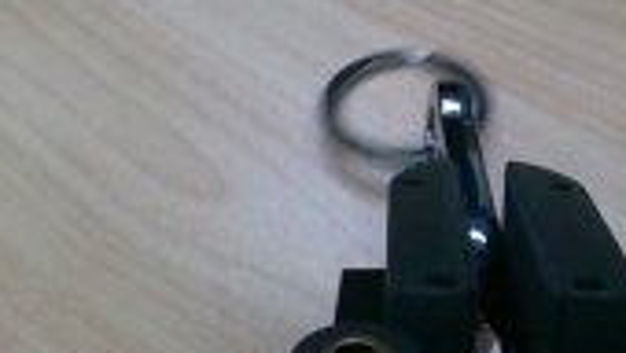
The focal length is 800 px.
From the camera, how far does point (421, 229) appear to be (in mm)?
87

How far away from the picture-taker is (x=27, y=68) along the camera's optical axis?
0.514ft

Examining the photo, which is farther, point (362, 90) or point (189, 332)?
point (362, 90)

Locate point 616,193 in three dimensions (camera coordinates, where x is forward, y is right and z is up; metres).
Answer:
(0.133, 0.052, -0.003)

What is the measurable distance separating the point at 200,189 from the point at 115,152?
0.68 inches

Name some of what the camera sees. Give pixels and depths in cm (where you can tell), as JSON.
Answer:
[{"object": "metal clip", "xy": [462, 156], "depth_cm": 10.9}, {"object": "silver key ring", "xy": [392, 101]}]

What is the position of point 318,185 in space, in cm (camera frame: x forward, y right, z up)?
(13.7, 0.1, -0.2)

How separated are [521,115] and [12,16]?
0.100 m

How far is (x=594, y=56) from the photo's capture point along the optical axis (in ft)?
0.492

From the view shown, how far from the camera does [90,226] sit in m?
0.136

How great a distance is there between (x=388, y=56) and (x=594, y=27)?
1.65 inches

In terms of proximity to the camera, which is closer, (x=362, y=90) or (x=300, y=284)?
(x=300, y=284)

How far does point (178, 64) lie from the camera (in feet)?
0.509

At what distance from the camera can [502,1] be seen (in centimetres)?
16.0

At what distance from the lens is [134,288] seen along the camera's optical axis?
12.9 centimetres

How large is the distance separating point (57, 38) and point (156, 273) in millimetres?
57

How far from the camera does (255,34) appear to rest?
0.158 metres
